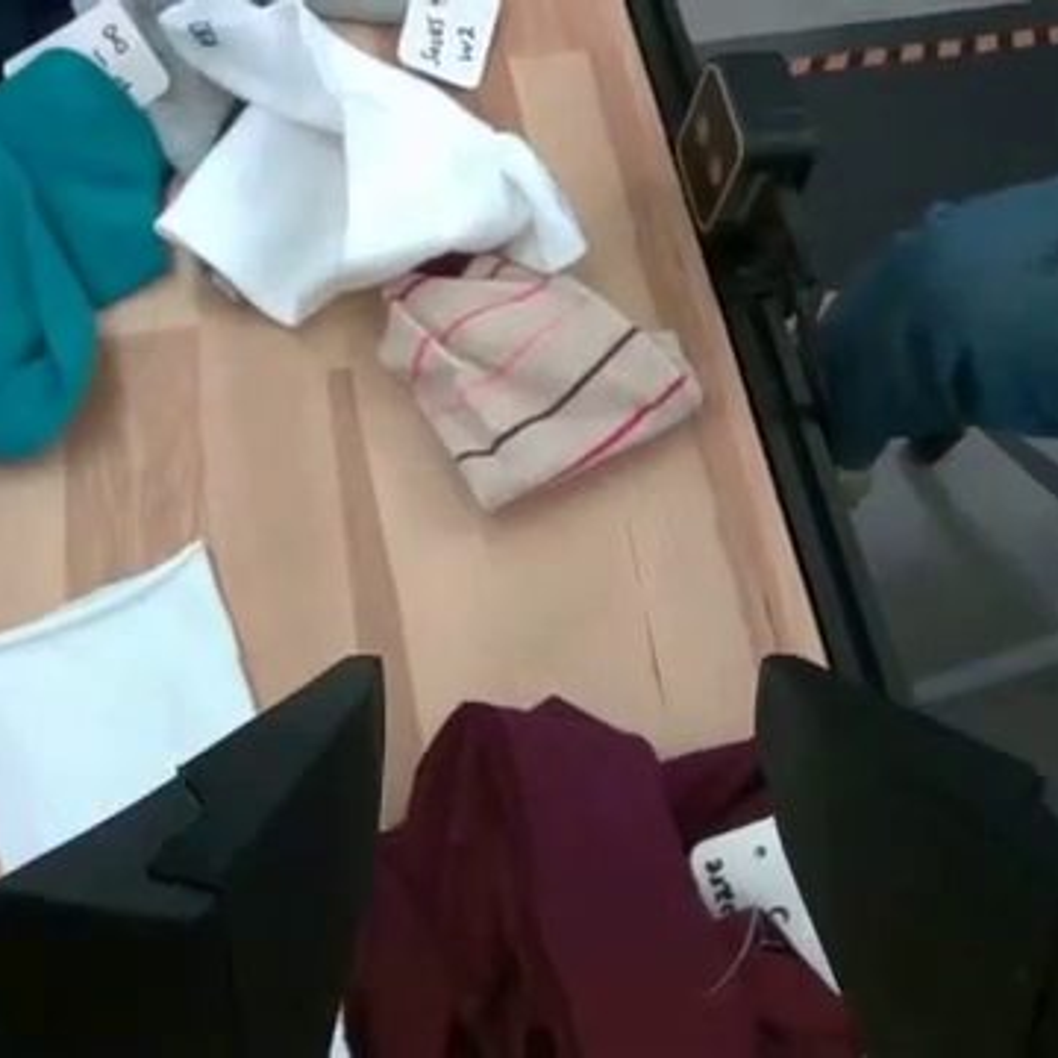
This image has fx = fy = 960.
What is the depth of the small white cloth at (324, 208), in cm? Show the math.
Real span ≈ 9.3 cm
Edges: (261, 310), (409, 73)
Apparent span = sqrt((409 - 261)^2 + (310 - 73)^2) = 279 px
Depth = focal length * real span / apparent span = 960 * 9.3 / 279 = 32.0 cm
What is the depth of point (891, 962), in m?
0.073
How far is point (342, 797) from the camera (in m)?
0.084
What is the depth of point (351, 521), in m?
0.309
